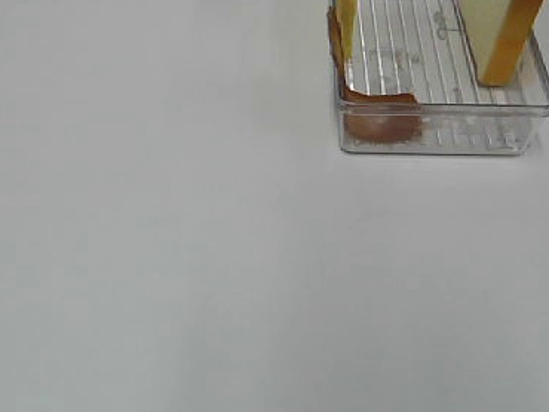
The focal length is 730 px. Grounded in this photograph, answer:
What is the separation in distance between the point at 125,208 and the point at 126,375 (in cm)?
10.9

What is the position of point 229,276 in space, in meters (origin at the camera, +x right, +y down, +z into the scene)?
(-0.026, 0.040, 0.419)

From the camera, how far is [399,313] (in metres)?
0.407

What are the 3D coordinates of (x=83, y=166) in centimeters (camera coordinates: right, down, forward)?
(-12.1, -2.5, 46.6)

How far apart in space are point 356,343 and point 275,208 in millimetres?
101

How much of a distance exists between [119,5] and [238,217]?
0.229 metres

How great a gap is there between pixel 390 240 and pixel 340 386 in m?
0.098

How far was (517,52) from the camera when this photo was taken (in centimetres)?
49.2

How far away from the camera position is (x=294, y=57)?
21.19 inches

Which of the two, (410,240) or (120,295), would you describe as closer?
(120,295)

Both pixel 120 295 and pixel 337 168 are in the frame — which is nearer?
pixel 120 295

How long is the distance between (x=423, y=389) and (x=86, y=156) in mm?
251

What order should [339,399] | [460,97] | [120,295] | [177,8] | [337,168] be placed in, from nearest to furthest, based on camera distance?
1. [339,399]
2. [120,295]
3. [337,168]
4. [460,97]
5. [177,8]

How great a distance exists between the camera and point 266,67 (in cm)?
53.1

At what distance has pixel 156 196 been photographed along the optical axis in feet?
1.487

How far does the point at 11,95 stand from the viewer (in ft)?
1.655

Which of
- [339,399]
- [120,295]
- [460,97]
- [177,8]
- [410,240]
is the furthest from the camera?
[177,8]

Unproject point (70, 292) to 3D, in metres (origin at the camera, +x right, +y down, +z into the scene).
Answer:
(-0.113, 0.048, 0.409)

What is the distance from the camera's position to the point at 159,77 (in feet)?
1.704

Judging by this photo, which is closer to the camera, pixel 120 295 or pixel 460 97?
pixel 120 295

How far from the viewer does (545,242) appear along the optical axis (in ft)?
1.446

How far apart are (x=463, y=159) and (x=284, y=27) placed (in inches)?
6.95

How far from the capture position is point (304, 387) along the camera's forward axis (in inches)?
14.92
